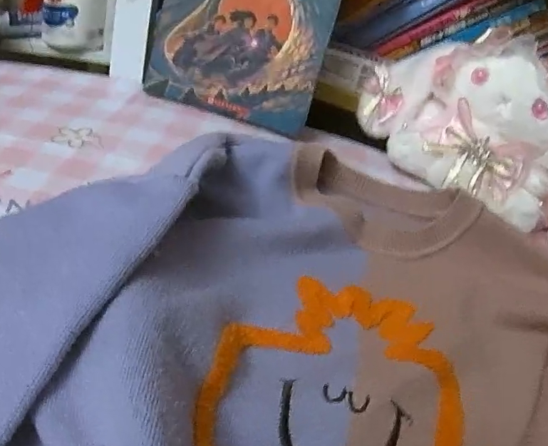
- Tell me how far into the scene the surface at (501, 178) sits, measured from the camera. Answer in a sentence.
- The camera is 45.0 centimeters from the surface at (501, 178).
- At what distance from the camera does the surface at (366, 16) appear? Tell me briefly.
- 55.9 centimeters from the camera.
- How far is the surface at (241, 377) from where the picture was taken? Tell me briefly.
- 22.6 centimeters from the camera.
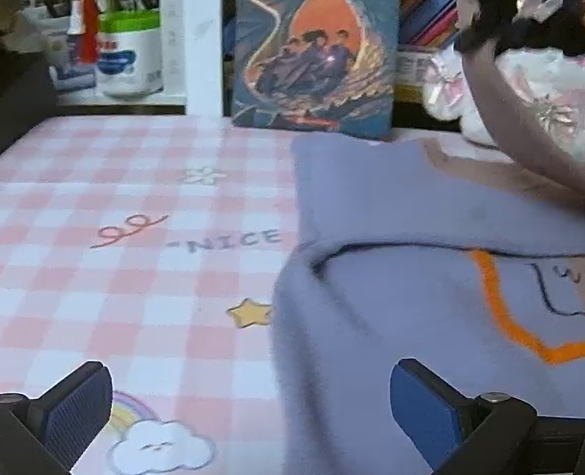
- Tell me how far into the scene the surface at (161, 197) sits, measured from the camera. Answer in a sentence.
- The camera is 41.9 centimeters from the surface at (161, 197).
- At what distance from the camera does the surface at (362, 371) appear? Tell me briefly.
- 25.9 centimeters from the camera.
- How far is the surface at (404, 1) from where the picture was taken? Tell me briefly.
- 60.8 centimeters from the camera.
